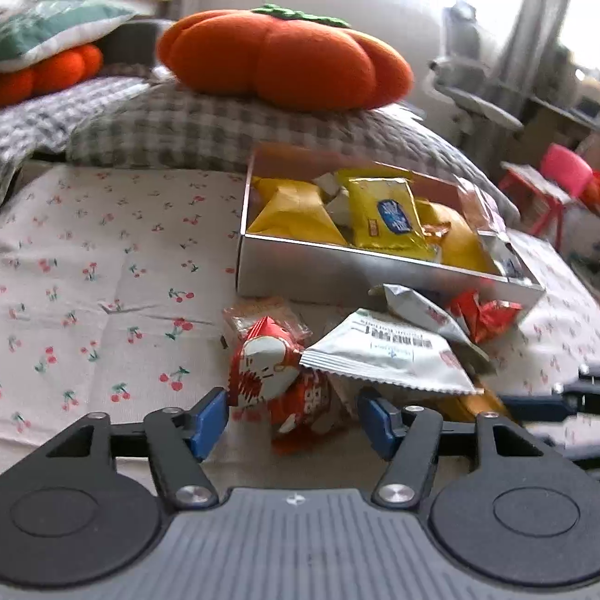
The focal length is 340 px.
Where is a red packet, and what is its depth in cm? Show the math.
Pixel: (264, 365)
Opposite edges: (236, 349), (285, 391)
Apparent size = sqrt((285 - 236)^2 + (391 - 349)^2) = 65 px
Real size ≈ 2.8 cm
Depth = focal length * real size / apparent size = 340 * 2.8 / 65 = 14.6 cm
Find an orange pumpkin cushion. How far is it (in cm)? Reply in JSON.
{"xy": [297, 61], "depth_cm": 29.7}
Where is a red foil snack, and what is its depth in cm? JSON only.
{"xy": [487, 319], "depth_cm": 20.7}
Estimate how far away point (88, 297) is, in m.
0.201
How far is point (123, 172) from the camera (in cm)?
32.4
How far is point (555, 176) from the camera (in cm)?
123.1
